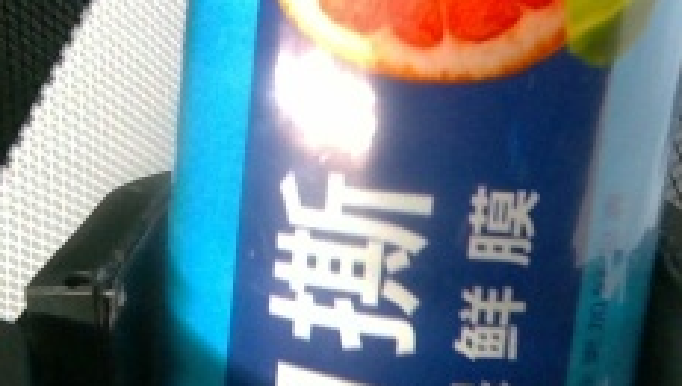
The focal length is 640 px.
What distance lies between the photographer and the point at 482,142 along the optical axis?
53mm

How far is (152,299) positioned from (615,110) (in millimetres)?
53

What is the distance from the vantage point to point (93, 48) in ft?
0.959

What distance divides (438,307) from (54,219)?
9.83 inches

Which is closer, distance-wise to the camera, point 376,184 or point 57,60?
point 376,184

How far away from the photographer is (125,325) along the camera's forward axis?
0.068 m

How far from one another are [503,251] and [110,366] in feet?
0.137

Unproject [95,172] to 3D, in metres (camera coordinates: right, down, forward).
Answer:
(-0.104, -0.009, 0.267)

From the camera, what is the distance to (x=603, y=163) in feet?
0.185

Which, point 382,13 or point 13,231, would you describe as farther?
point 13,231

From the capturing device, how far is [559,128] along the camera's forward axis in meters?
0.054

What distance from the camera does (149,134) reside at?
26.2 centimetres

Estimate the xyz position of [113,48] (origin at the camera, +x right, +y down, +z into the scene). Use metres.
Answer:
(-0.103, -0.066, 0.287)

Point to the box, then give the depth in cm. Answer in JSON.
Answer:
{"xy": [429, 193], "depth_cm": 5.3}

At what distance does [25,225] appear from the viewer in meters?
0.274

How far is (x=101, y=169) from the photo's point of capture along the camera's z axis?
26.6 cm

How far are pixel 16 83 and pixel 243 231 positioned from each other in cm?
26.7
